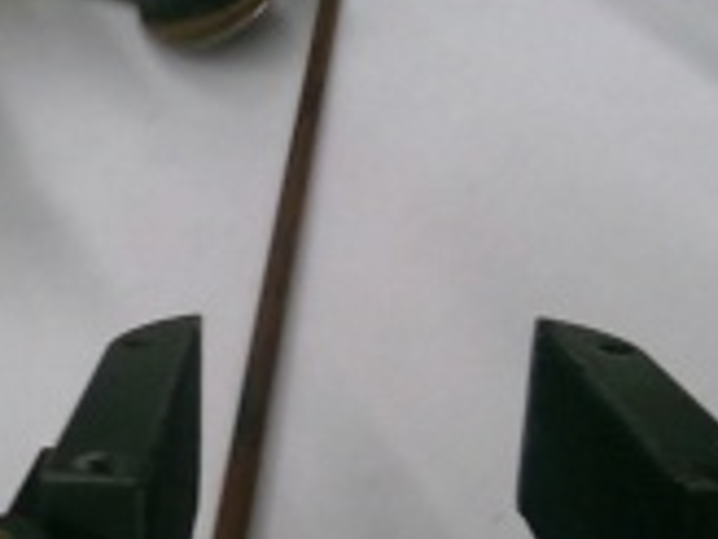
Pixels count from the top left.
Find the distance between the surface at (448, 81) and the camera. I need it in cm. Number only.
22.4
the depth at the surface at (352, 357)? I need it in cm. Number only.
18.1
Estimate the camera's range to the surface at (10, 190). I need it in cm. Number only.
21.5
Less than 12 centimetres from the camera: is that where the surface at (667, 405) is?
yep
